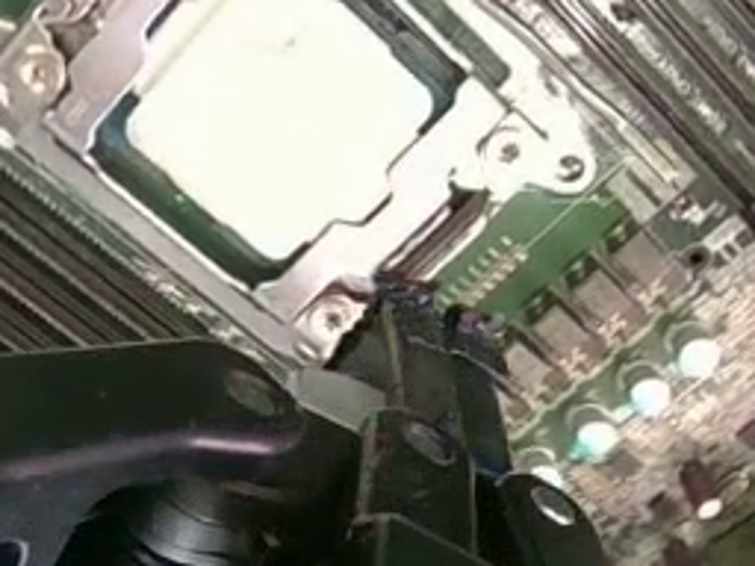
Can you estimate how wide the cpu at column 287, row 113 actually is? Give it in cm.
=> 4.3 centimeters.
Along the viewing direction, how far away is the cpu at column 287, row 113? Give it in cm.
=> 20.2 centimeters.
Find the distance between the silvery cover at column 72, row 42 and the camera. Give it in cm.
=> 19.9 centimeters.
